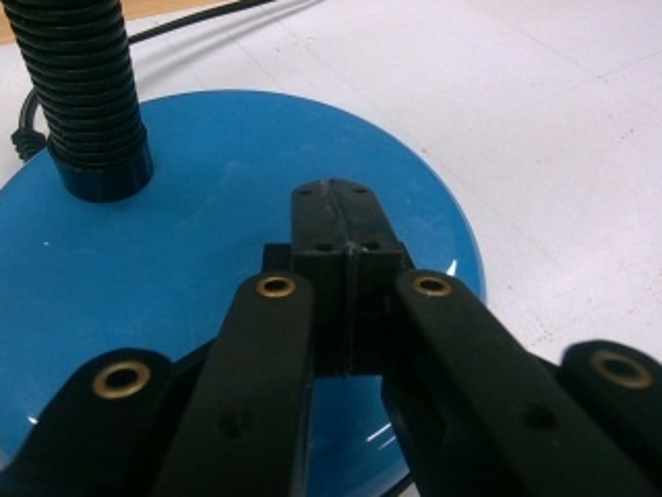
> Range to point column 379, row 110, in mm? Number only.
197
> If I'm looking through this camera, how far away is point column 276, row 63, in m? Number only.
0.212
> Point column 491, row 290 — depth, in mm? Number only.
145
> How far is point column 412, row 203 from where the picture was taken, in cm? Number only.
13.0
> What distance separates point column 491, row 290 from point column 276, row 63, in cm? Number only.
14.4
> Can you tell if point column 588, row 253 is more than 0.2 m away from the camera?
No.
